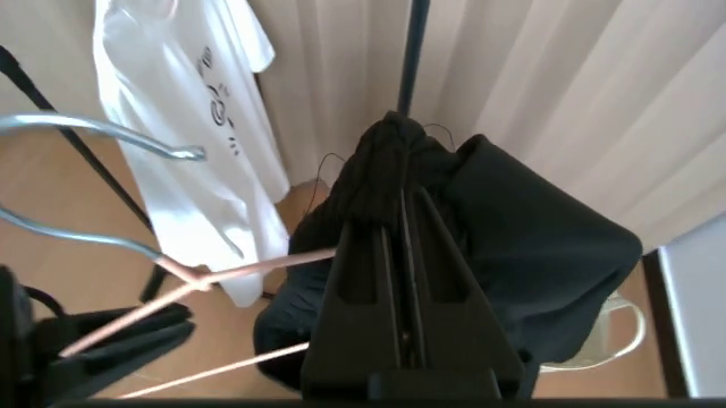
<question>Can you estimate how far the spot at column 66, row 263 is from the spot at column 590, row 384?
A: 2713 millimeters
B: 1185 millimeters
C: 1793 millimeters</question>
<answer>C</answer>
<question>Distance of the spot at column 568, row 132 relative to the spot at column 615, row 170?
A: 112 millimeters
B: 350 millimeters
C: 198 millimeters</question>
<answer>C</answer>
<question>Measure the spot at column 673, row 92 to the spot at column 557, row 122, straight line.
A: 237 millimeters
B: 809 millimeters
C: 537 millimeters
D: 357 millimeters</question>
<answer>A</answer>
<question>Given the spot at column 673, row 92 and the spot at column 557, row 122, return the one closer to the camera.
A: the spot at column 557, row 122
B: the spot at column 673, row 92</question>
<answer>B</answer>
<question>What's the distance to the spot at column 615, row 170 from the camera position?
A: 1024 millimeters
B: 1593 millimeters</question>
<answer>A</answer>
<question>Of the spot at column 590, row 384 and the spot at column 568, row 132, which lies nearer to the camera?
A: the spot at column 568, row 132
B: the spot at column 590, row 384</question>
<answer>A</answer>
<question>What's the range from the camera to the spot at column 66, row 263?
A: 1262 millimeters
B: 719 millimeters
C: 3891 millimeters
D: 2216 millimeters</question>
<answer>A</answer>
